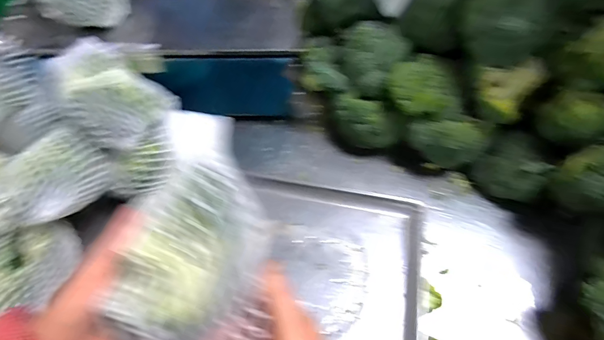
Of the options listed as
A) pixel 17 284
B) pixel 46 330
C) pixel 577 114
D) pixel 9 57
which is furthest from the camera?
pixel 9 57

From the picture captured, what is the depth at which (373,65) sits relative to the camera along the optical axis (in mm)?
550

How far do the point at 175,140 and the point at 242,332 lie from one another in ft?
0.52

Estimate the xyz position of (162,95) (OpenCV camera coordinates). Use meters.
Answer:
(-0.206, -0.110, 0.525)

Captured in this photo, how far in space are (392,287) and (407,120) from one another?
271 millimetres

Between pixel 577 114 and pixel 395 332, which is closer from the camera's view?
pixel 395 332

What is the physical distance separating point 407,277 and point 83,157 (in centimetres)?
44.6

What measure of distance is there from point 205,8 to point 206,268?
0.52 meters

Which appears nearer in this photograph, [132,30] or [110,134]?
[110,134]

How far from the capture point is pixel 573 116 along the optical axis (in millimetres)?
497

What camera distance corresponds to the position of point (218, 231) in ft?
0.81

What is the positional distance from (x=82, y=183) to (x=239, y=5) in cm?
37.8

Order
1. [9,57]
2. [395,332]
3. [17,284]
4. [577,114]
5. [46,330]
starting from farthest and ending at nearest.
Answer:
[9,57] → [577,114] → [17,284] → [395,332] → [46,330]

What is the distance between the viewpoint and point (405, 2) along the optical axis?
52.4cm

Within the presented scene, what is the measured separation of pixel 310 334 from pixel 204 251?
98 mm

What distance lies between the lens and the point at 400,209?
466 mm

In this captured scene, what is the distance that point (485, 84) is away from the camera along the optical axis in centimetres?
53.3

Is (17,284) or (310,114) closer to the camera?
(17,284)

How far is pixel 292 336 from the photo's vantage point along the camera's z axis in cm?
25.9

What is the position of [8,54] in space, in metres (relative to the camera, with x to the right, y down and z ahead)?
(-0.452, -0.178, 0.546)

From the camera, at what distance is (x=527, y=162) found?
53.5 cm

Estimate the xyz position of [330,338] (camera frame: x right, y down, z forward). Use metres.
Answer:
(0.031, 0.188, 0.397)

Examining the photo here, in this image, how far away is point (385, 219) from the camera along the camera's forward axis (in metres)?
0.47
